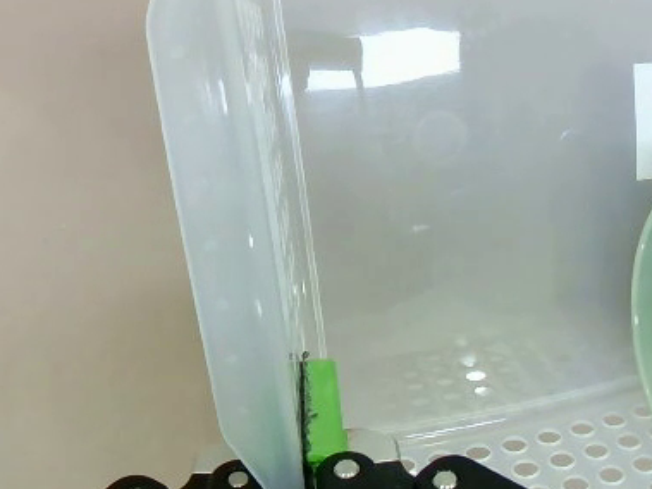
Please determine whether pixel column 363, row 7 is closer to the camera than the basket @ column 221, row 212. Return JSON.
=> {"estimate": false}
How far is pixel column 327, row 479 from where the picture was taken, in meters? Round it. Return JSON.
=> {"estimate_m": 0.10}
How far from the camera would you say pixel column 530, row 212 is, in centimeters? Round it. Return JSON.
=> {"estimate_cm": 21}
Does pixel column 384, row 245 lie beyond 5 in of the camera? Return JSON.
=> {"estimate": true}
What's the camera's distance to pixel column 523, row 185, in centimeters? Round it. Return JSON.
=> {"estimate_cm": 21}
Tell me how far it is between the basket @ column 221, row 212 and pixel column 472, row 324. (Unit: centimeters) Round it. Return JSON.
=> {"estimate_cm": 16}
